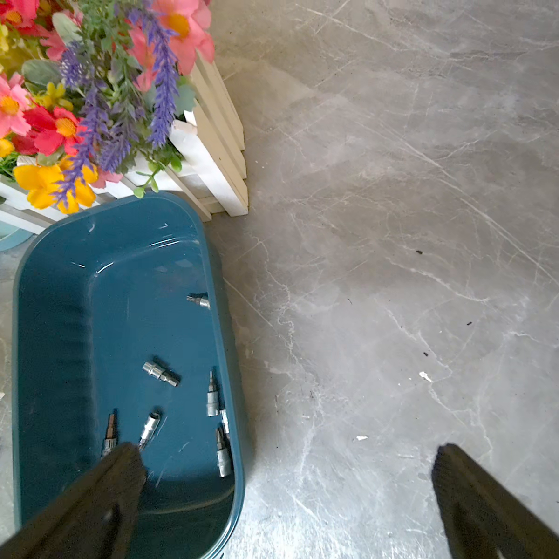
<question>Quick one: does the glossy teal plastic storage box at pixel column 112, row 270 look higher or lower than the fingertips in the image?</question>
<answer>The glossy teal plastic storage box at pixel column 112, row 270 is higher in the image.</answer>
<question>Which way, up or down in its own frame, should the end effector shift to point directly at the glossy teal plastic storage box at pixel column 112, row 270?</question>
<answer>It's down in the gripper's frame.</answer>
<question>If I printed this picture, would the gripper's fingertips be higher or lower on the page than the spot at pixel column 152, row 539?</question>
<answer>In the picture, the gripper's fingertips appear higher than the spot at pixel column 152, row 539.</answer>
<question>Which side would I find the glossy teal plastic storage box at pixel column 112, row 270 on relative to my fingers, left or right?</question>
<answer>Left, no doubt.</answer>
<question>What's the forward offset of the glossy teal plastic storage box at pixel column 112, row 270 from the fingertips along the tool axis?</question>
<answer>It's 22.0 centimetres.</answer>
